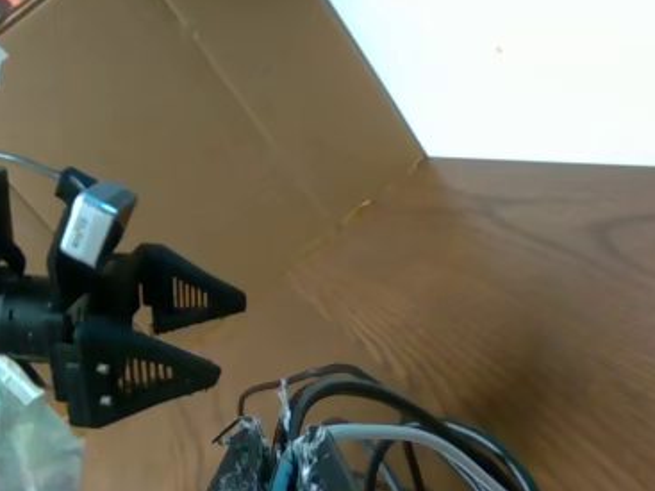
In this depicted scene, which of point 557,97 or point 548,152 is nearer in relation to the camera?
point 557,97

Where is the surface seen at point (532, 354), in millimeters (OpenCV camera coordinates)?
(173, 93, 509)

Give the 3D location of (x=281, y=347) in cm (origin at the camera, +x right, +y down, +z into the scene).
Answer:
(-6.7, 14.2, 80.4)

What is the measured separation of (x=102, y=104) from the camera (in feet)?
2.99

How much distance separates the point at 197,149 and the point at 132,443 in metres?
0.48

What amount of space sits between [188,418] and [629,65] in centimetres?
66.5

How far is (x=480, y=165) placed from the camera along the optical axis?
35.90 inches

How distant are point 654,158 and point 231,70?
0.63 metres

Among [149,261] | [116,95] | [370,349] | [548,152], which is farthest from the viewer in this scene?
[116,95]

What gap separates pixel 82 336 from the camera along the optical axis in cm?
30.0

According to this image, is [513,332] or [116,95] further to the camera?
[116,95]

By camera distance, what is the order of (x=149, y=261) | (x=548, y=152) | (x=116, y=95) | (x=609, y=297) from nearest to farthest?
1. (x=149, y=261)
2. (x=609, y=297)
3. (x=548, y=152)
4. (x=116, y=95)

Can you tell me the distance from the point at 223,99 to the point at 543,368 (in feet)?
2.26

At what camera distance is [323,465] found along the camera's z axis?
0.08 metres

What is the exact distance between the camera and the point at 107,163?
93.0 cm

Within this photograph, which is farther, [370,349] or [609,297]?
[370,349]

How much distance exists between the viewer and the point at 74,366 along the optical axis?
0.31 meters

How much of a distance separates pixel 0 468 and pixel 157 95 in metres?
0.71

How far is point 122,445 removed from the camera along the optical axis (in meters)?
0.84

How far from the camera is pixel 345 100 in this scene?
3.390ft

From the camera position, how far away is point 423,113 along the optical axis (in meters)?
1.00

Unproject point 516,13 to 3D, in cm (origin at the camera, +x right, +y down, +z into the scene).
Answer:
(20.3, -25.2, 66.0)

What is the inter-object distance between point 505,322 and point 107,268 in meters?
0.37
